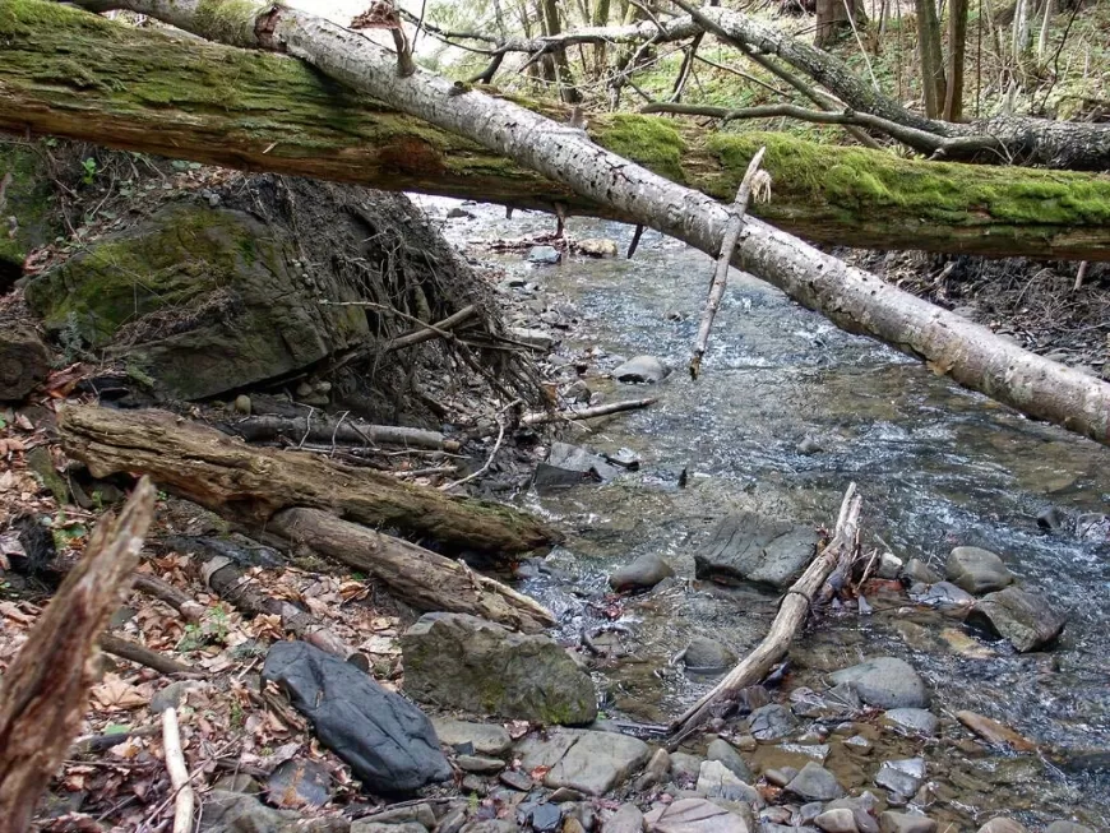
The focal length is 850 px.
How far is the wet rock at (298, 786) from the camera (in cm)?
302.3
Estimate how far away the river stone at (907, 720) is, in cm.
399.0
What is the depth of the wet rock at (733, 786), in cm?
343.8
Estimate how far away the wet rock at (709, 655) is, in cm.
448.8
